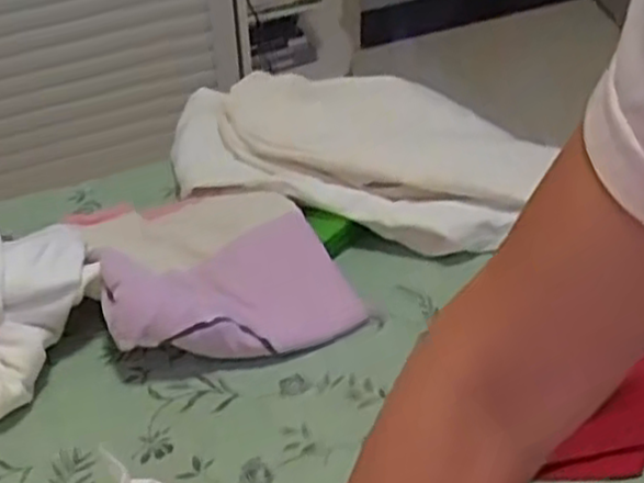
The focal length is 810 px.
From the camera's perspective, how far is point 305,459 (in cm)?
78.2

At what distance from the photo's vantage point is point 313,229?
1.000m

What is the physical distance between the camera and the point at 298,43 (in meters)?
2.393

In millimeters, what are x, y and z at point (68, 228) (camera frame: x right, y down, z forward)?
(-292, -15, 911)

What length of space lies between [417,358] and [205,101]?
2.939 feet

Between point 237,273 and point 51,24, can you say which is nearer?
point 237,273

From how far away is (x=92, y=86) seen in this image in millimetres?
1746

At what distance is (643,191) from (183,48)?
1.721 metres

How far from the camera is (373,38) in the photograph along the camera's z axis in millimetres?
2833

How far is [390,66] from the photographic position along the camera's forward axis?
2.767 m

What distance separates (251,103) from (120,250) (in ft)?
1.071

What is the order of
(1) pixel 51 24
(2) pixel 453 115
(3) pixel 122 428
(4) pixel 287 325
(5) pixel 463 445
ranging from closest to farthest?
(5) pixel 463 445, (3) pixel 122 428, (4) pixel 287 325, (2) pixel 453 115, (1) pixel 51 24

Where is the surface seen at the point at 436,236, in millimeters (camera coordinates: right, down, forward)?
(132, -5, 993)

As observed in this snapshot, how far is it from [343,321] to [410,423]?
0.541 m

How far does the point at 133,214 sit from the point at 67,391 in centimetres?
24.4

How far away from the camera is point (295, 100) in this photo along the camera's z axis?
113.4 cm

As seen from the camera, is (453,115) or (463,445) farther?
(453,115)

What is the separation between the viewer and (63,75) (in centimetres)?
169.6

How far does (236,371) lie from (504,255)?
541mm

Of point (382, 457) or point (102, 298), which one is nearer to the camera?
point (382, 457)

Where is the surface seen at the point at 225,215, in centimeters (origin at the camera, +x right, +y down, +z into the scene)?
(-12.3, -3.2, 102.4)

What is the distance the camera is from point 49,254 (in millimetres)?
856

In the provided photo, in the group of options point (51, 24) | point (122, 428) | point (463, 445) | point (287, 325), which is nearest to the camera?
point (463, 445)
